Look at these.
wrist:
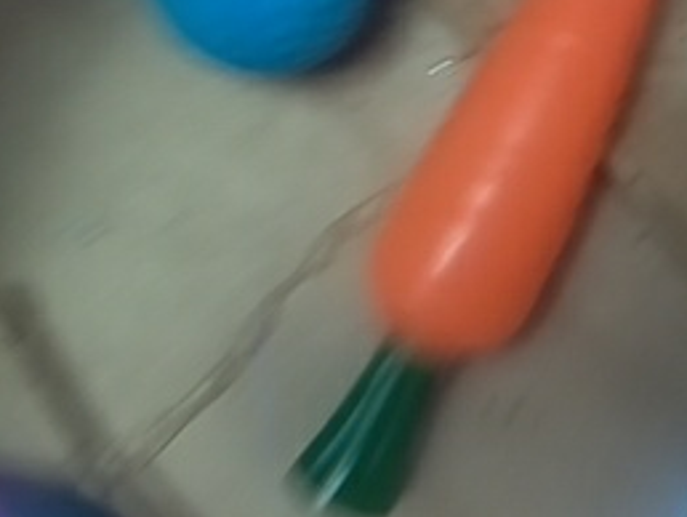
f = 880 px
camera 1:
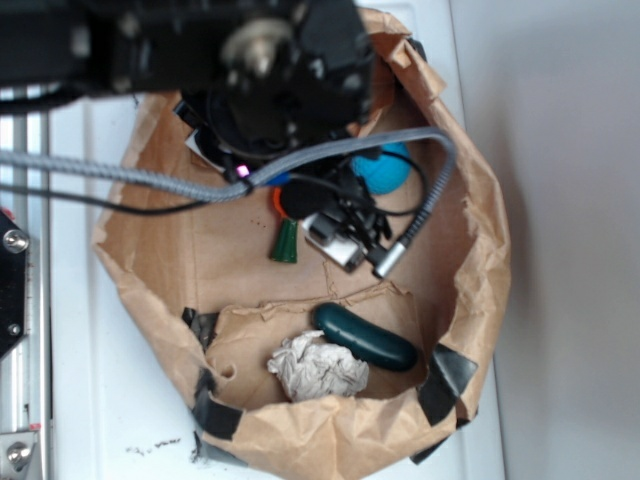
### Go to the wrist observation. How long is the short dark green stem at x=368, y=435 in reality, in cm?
Measured along its longest side, the short dark green stem at x=368, y=435 is about 3.1 cm.

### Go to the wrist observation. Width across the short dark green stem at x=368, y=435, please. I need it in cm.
The estimated width of the short dark green stem at x=368, y=435 is 1.6 cm.

